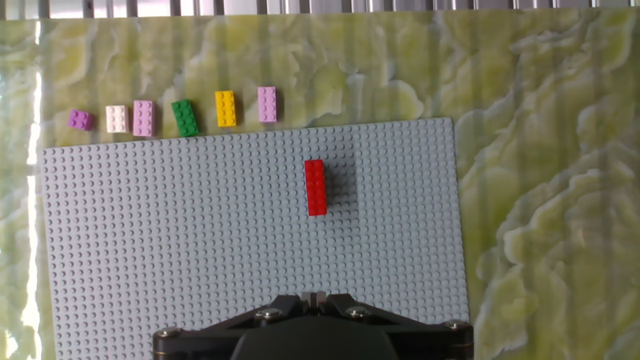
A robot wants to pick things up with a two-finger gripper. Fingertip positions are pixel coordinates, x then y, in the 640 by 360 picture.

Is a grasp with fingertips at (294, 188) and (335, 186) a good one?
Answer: Yes

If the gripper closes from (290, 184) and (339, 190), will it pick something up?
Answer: Yes

